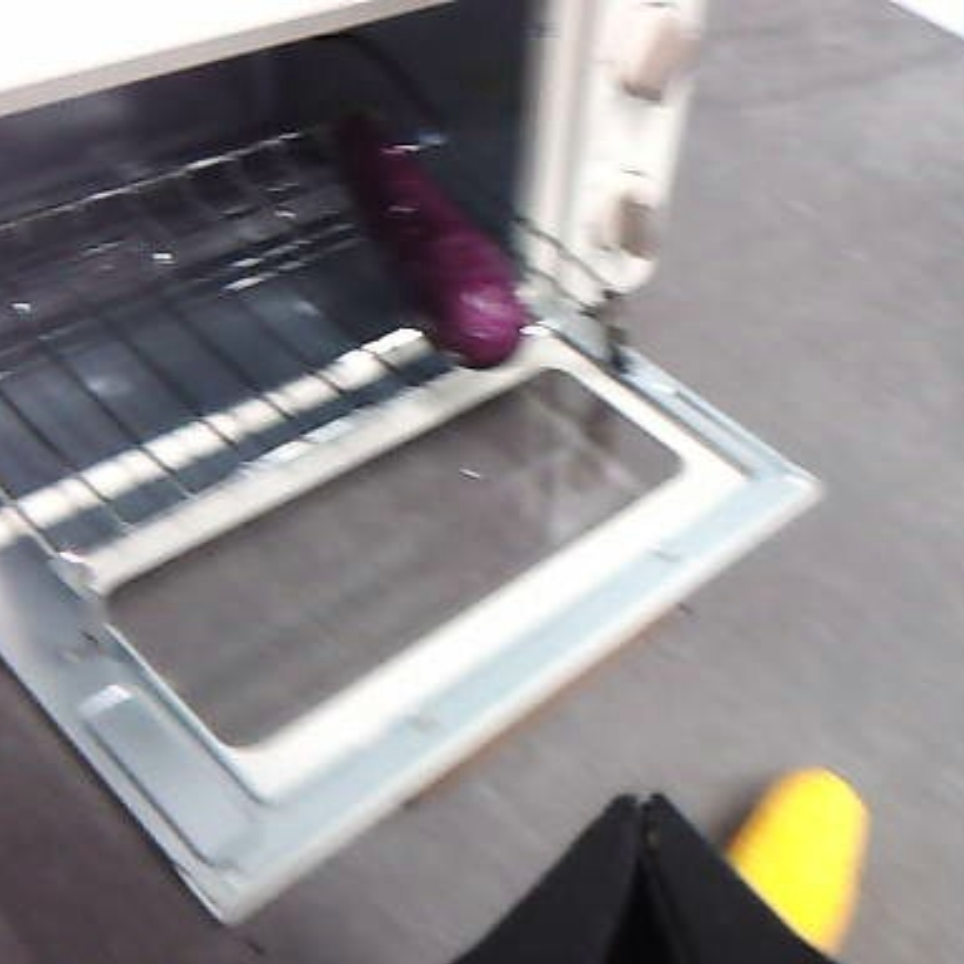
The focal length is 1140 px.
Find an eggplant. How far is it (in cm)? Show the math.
Position in the image: (455, 274)
Edges: (388, 260), (463, 215)
Span in pixels = sqrt((463 - 388)^2 + (260 - 215)^2) = 87 px
Actual span ≈ 3.6 cm
Distance from the camera = focal length * actual span / span in pixels = 1140 * 3.6 / 87 = 47.2 cm
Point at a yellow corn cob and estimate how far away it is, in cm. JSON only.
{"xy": [797, 852], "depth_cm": 37.9}
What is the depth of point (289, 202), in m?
0.573
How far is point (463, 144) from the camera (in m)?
0.520
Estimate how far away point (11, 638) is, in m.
0.374
